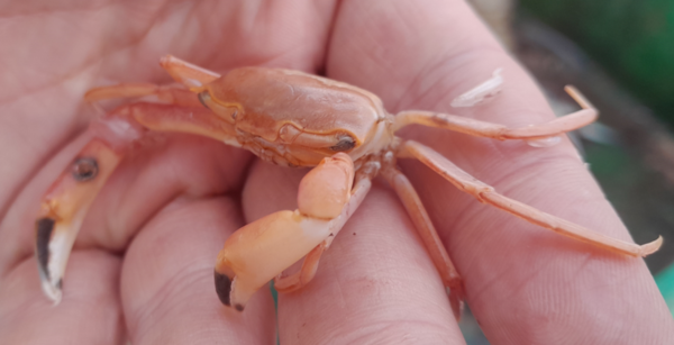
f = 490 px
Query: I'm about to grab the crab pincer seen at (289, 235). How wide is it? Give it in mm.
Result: Just about 7 millimetres.
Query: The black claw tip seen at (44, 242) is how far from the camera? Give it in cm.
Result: 6.5 centimetres from the camera.
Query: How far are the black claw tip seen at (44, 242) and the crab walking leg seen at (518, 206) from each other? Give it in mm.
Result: About 60 millimetres apart.
